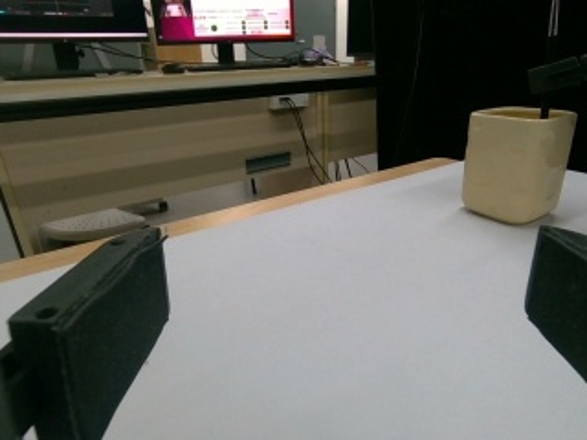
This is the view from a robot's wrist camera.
Which has the lower depth value, the cream square cup at (x=518, y=164) or pixel (x=145, y=61)?
A) the cream square cup at (x=518, y=164)
B) pixel (x=145, y=61)
A

What's the distance between pixel (x=226, y=274) and the cream square cup at (x=518, y=164)?
A) 15.0 centimetres
B) 29.7 centimetres
B

What's the z-distance of pixel (x=455, y=382) from the camera?
A) 22.0 centimetres
B) 41.4 centimetres
A

I want the one farther from the camera, pixel (x=384, y=120) or pixel (x=387, y=310).
A) pixel (x=384, y=120)
B) pixel (x=387, y=310)
A

what depth is pixel (x=285, y=134) at
A) 265.3 centimetres
B) 164.4 centimetres
B

the depth at pixel (x=226, y=274)?
A) 9.4 centimetres
B) 66.0 centimetres
C) 34.5 centimetres
D) 18.0 centimetres
C

At what distance from the camera does pixel (x=94, y=22) appear?
A) 236.0 centimetres
B) 96.2 centimetres
C) 150.7 centimetres
D) 61.4 centimetres
C

Pixel (x=384, y=120) to pixel (x=285, y=134), how far?
A) 19.0 centimetres
B) 40.3 centimetres
B

